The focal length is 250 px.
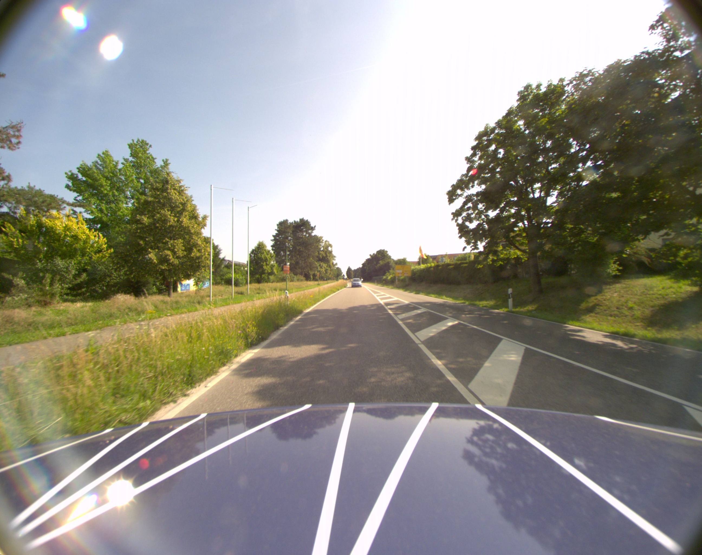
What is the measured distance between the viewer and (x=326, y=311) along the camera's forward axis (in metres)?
12.8

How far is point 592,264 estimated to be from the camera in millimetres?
11461

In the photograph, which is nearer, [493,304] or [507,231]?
[507,231]

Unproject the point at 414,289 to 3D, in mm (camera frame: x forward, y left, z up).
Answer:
(33250, -8338, -1203)

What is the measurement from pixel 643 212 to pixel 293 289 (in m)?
28.6

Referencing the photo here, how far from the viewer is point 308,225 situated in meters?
72.9

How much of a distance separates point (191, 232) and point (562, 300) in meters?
21.2

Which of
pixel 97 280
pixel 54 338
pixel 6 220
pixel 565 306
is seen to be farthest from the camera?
pixel 97 280

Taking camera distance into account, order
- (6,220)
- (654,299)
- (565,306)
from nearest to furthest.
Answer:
1. (654,299)
2. (565,306)
3. (6,220)

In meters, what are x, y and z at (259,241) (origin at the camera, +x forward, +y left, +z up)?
(42.32, 15.97, 6.58)

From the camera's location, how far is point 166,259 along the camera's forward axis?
1488 cm

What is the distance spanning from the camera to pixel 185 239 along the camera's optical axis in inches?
645

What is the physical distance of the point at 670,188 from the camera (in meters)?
6.69

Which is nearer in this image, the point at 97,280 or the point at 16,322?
the point at 16,322

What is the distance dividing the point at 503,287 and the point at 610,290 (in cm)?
630

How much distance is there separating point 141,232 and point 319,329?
14.1 meters

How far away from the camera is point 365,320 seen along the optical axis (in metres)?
9.33

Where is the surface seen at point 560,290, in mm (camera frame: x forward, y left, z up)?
(12655, -10667, -522)

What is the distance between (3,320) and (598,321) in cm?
1856

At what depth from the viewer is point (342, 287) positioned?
122ft

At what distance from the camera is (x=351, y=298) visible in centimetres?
2043

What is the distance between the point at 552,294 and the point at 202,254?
2095 centimetres

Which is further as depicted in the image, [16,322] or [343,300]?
[343,300]
